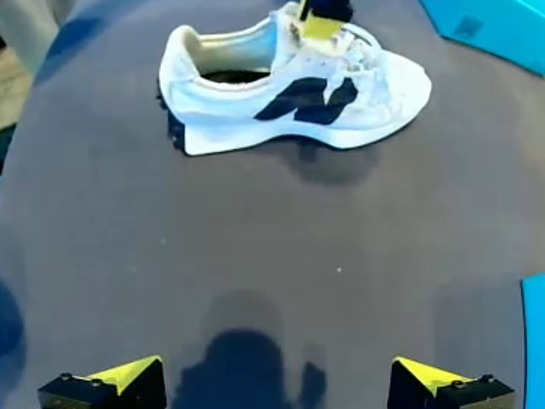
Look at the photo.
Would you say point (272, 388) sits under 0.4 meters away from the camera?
Yes
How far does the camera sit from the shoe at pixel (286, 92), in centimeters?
Around 25.6 centimeters
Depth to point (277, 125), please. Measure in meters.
Around 0.302 meters
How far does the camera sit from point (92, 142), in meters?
Around 0.314 meters
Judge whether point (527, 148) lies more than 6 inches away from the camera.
Yes
